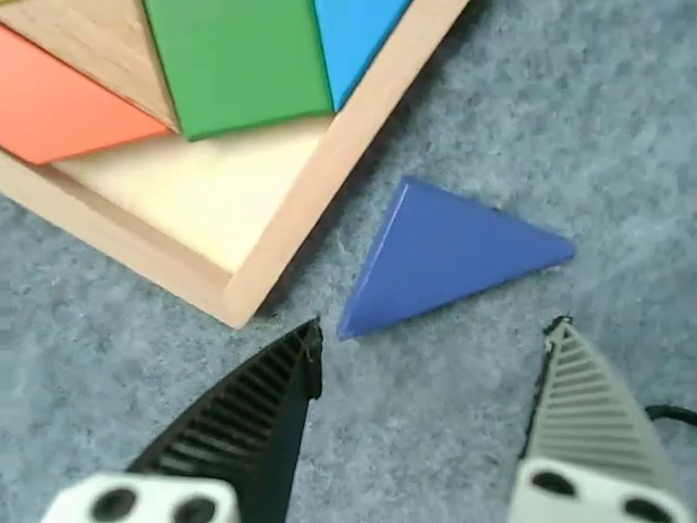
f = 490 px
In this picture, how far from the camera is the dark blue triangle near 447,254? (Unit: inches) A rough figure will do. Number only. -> 5
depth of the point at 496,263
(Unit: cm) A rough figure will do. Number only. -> 12
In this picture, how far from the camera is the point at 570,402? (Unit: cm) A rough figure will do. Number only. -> 9
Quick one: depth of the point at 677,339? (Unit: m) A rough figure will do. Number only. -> 0.14
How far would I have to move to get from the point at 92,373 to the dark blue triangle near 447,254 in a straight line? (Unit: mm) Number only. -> 114
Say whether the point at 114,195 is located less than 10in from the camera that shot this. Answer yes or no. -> yes
